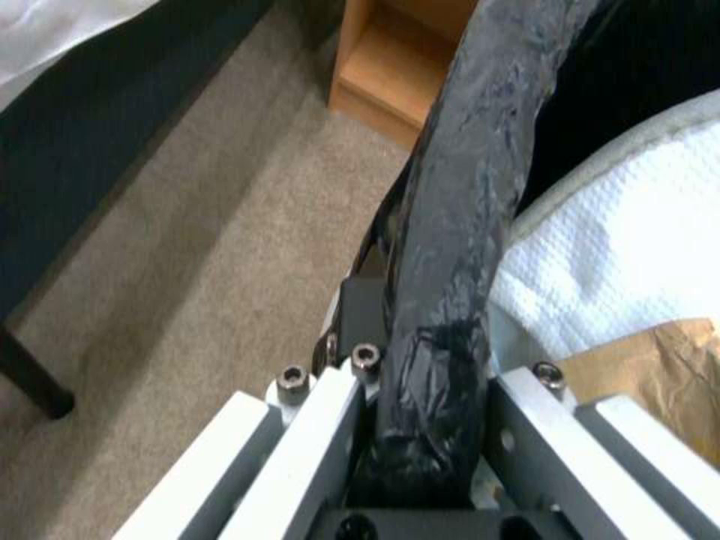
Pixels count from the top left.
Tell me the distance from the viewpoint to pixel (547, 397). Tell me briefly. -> The camera is separated from pixel (547, 397) by 7.8 centimeters.
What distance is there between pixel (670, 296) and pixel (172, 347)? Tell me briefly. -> The straight-line distance between pixel (670, 296) and pixel (172, 347) is 53.3 centimeters.
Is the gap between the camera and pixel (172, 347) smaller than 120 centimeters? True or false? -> True.
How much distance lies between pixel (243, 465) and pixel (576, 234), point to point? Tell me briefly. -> The distance from pixel (243, 465) to pixel (576, 234) is 16.9 centimeters.
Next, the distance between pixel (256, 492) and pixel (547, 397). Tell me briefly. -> The distance of pixel (256, 492) from pixel (547, 397) is about 6.1 centimeters.
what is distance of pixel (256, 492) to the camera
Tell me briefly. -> The depth at pixel (256, 492) is 6.1 centimeters.
